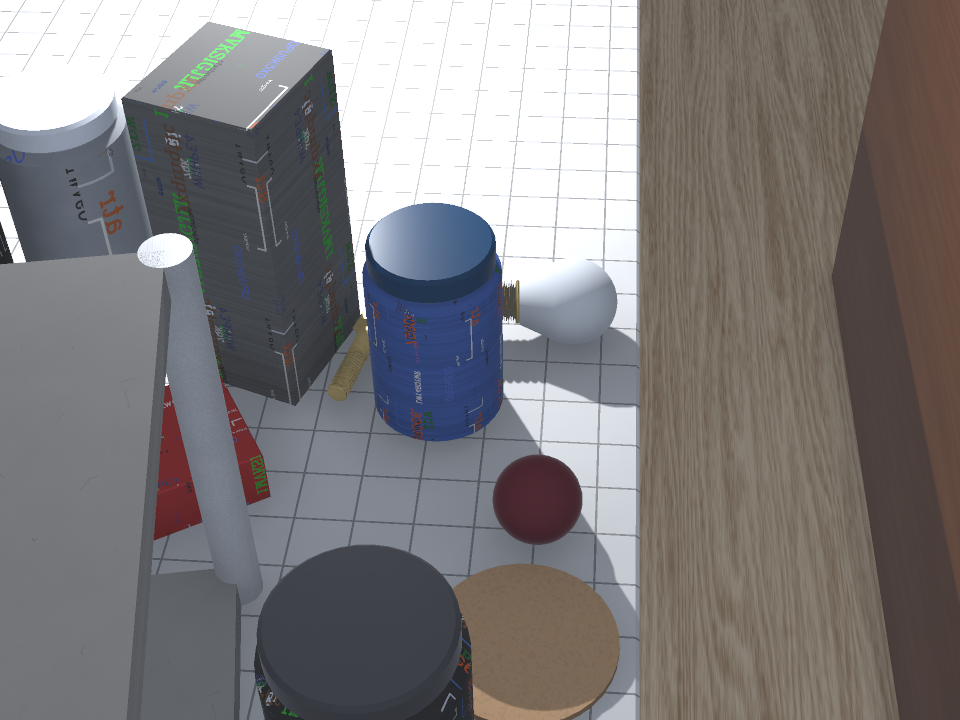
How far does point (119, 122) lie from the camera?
0.767 m

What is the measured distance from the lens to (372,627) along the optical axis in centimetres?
51.1

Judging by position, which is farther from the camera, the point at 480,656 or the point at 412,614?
the point at 480,656

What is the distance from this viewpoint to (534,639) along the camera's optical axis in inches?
25.79

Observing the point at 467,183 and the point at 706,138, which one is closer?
the point at 467,183

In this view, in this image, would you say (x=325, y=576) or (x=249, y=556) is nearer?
(x=325, y=576)

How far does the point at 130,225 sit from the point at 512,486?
11.10 inches

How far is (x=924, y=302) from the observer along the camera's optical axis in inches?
53.52

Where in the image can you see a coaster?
(536, 643)

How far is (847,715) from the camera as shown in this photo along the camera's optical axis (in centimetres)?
139.2

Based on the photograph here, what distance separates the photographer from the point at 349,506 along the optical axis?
0.722 meters

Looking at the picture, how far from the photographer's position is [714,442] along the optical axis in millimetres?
1663

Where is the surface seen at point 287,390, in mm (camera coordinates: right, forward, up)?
(-106, 768, -17)

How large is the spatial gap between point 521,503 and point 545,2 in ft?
1.791

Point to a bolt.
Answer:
(351, 362)

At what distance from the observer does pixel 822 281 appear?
1.871 m

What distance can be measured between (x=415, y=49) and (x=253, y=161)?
1.353 ft

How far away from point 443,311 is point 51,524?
28.2cm

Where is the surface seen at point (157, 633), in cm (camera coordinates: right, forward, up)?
(-15.0, 64.6, -12.7)
